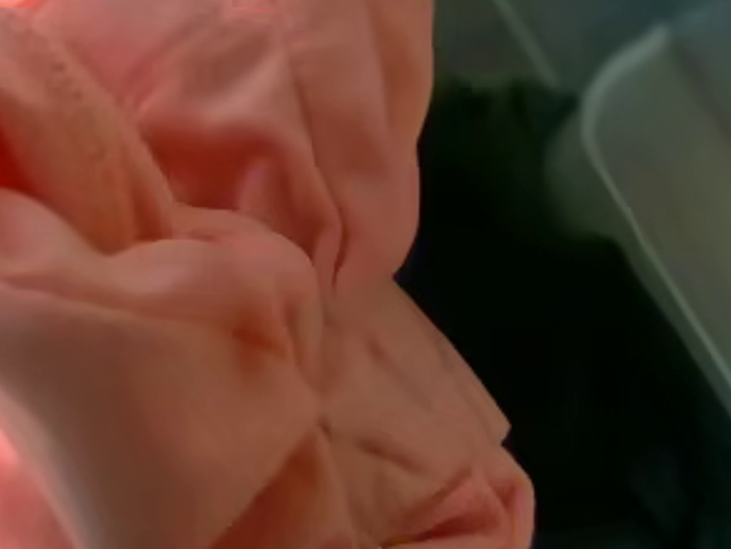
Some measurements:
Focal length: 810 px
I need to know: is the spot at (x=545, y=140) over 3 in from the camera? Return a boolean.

true

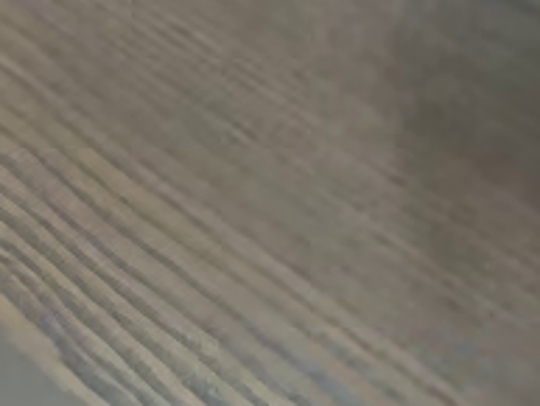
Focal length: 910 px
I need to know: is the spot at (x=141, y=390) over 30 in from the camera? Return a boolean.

false

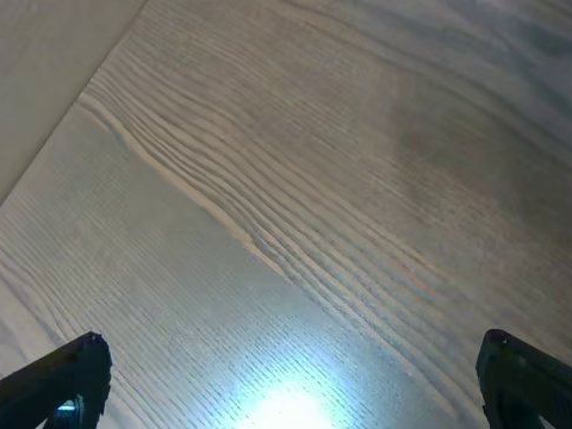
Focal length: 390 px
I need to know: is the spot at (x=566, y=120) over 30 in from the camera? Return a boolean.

false

